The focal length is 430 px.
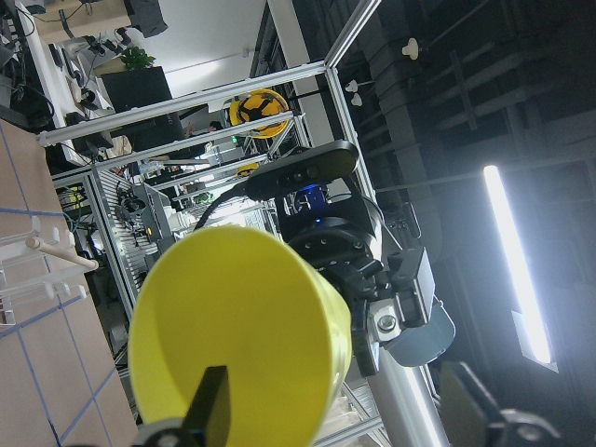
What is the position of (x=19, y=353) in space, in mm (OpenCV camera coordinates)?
(-530, 242, 810)

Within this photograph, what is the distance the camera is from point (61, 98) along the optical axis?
6.346 feet

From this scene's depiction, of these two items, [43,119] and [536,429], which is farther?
[43,119]

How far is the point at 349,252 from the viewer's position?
0.973ft

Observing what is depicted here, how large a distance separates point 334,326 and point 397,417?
1.487ft

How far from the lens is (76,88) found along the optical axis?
88.56 inches

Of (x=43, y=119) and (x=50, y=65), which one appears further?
(x=50, y=65)

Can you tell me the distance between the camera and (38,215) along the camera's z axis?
110.1cm

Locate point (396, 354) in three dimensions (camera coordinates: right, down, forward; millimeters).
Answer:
(95, 129, 430)

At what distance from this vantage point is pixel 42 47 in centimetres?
186.0

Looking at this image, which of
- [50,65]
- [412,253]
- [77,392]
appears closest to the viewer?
[412,253]

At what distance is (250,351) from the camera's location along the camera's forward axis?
0.167 m

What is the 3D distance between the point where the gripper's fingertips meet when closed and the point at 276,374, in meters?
0.022

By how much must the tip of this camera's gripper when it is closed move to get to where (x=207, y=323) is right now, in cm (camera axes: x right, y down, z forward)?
(-4.8, -2.0, 0.5)

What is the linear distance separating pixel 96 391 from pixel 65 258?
55.4 centimetres

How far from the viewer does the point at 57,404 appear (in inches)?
35.02

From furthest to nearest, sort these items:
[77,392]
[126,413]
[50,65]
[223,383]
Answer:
1. [50,65]
2. [126,413]
3. [77,392]
4. [223,383]

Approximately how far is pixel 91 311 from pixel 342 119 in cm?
95.9

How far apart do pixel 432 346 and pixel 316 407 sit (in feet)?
1.004

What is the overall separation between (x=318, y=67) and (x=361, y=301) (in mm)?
1271

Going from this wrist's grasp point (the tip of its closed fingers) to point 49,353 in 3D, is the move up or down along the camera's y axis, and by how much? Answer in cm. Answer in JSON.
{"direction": "down", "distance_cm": 22.0}

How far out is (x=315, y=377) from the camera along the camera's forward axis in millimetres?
149

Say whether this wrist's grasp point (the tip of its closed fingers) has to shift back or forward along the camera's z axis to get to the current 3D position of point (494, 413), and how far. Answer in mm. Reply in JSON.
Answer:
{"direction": "back", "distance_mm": 46}

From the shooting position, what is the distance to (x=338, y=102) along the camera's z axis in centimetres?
138.5

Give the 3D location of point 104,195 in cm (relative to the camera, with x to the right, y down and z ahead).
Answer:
(-84.0, -12.9, 185.5)

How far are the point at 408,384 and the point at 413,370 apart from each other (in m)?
0.019
